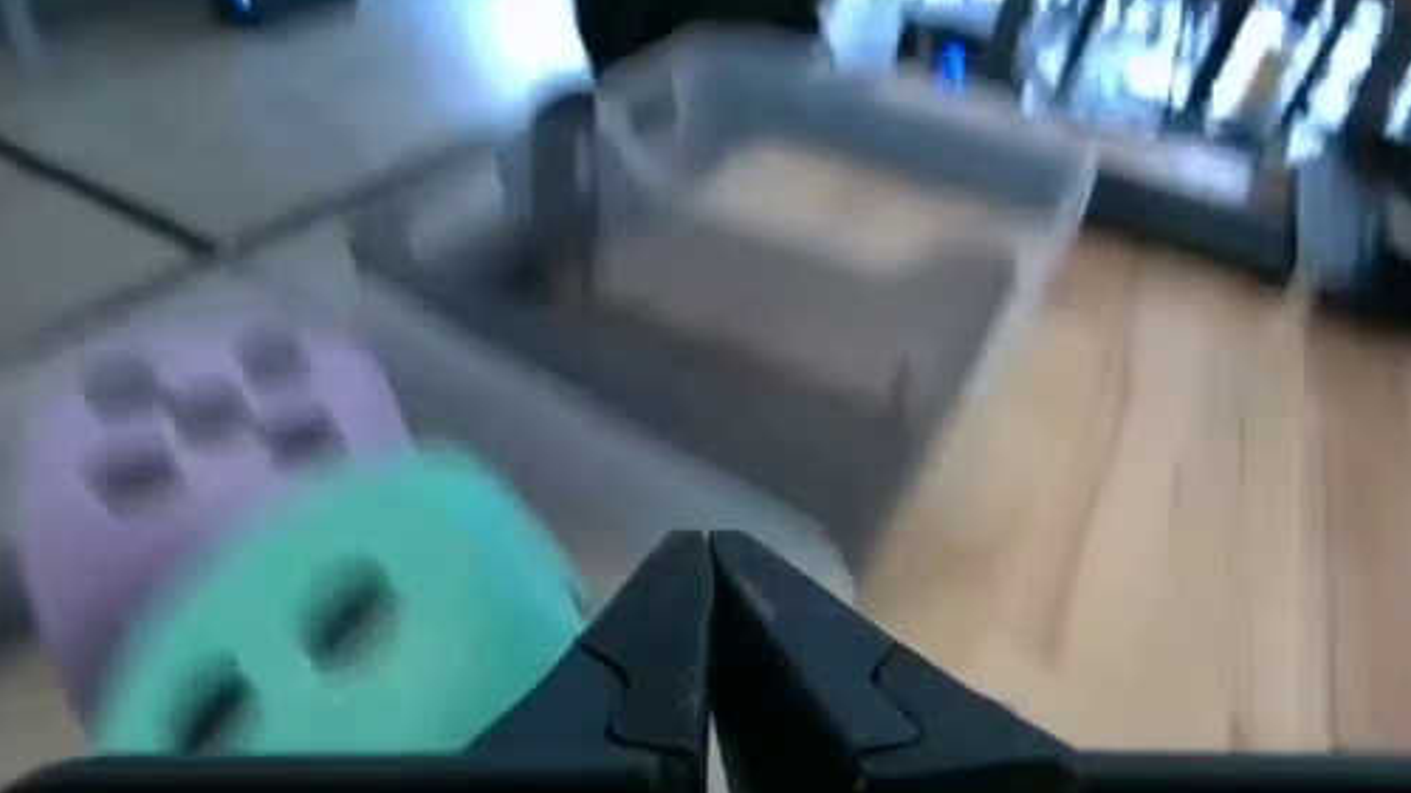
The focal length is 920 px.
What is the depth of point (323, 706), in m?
0.14
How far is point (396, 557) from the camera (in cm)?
15.1
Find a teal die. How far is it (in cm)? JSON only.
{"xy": [379, 616], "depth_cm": 14.6}
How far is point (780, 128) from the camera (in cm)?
56.8
